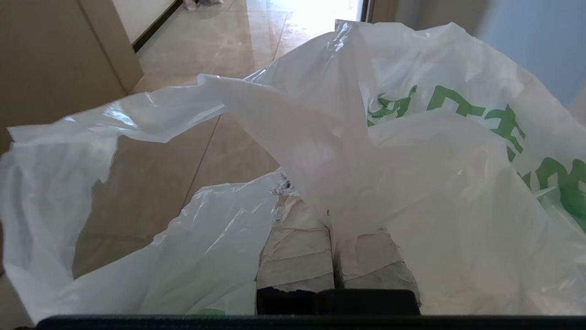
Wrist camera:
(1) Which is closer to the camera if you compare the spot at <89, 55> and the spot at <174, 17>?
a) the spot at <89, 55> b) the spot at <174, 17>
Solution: a
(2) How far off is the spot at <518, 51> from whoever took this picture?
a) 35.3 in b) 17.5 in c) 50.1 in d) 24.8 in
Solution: b
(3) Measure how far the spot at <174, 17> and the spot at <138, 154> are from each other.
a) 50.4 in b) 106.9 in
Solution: a
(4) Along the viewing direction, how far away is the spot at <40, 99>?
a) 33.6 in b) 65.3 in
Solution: a
